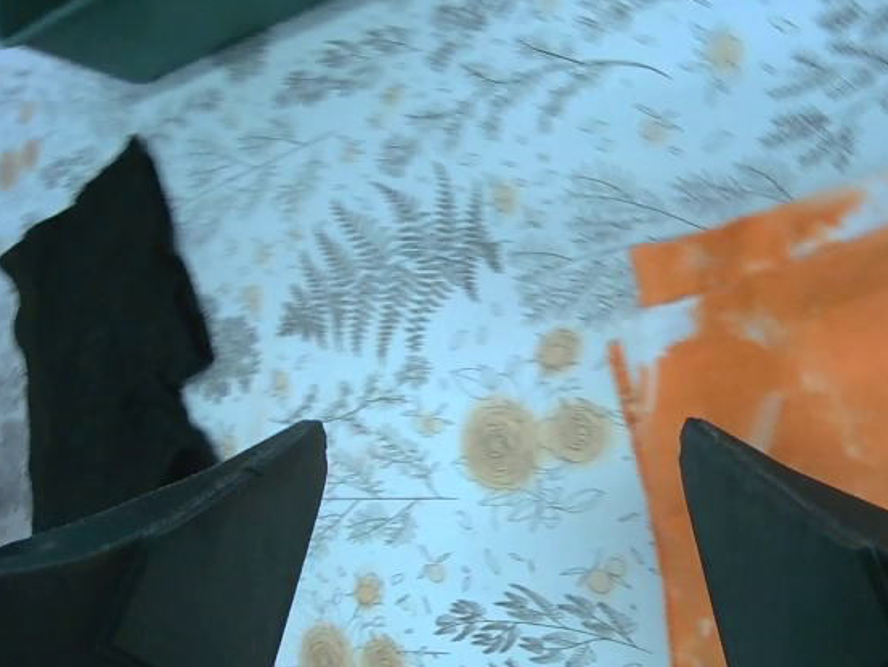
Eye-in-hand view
I need to line up with the black fabric near x=109, y=322. How far sideways?
28.7 cm to the left.
What distance lies between the orange cloth near x=848, y=341 and the tips of the gripper?
About 13.0 cm.
Please estimate how far the black fabric near x=109, y=322 lies ahead of the gripper tips along its pointing axis.
About 22.4 cm.
